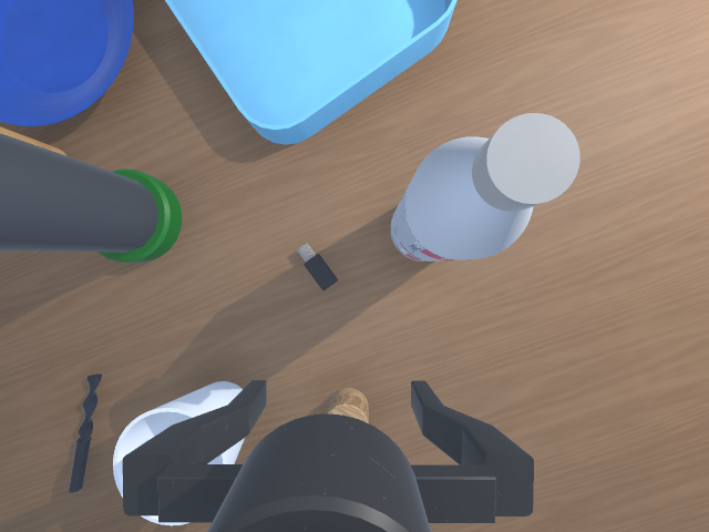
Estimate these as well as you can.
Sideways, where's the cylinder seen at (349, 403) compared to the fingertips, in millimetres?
right 5 mm
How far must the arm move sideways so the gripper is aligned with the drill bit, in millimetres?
left 264 mm
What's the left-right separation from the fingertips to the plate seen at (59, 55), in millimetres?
left 292 mm
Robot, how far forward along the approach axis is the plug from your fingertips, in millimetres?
approximately 109 mm
